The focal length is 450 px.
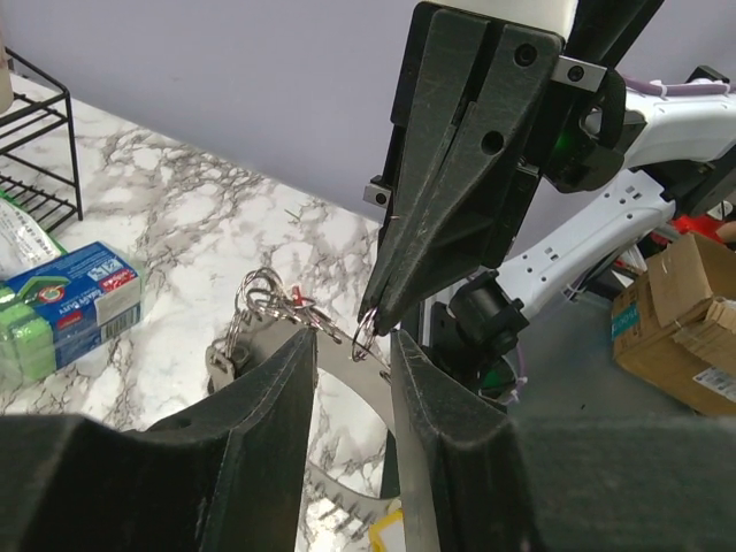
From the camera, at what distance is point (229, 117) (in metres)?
0.747

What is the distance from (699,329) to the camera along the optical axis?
63.4 cm

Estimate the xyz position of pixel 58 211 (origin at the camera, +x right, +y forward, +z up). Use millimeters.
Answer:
(-382, 544, 86)

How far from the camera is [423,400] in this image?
8.5 cm

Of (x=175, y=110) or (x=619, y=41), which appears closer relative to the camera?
(x=619, y=41)

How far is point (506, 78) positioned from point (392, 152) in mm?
72

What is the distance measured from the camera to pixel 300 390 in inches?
4.57

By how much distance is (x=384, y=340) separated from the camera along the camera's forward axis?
606 millimetres

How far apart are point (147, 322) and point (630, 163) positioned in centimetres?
49.7

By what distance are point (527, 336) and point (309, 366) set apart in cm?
65.4

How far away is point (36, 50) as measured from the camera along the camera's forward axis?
2.349 ft

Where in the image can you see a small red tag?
[299,298]

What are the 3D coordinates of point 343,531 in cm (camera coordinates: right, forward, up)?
(-2.7, 42.6, -23.8)

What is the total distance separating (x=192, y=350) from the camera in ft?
1.620

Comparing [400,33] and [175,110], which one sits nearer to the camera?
[400,33]

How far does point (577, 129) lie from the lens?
272mm

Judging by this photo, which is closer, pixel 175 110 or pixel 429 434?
pixel 429 434

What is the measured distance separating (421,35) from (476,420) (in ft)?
0.531
